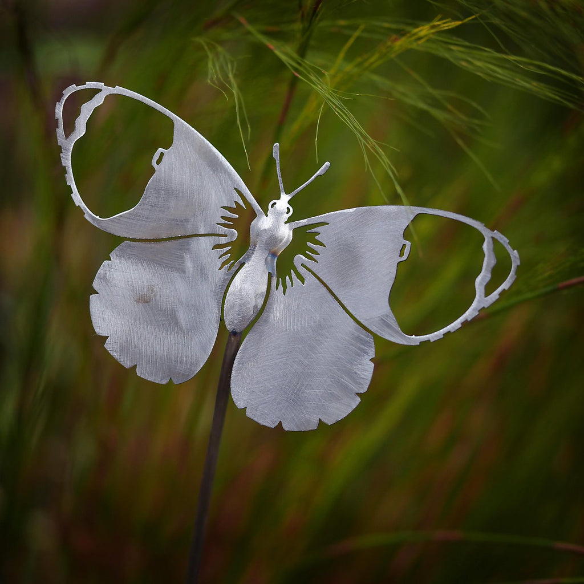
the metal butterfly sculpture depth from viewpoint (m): 0.27
